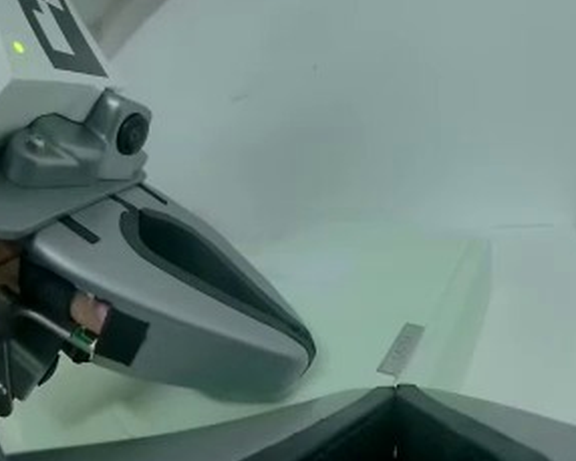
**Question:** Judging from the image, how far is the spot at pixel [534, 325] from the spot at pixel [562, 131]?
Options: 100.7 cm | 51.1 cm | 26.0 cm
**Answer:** 26.0 cm

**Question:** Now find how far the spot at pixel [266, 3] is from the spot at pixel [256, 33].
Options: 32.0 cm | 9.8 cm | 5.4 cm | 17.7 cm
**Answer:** 5.4 cm

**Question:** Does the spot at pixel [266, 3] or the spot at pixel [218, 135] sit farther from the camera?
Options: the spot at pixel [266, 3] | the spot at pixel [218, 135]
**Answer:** the spot at pixel [218, 135]

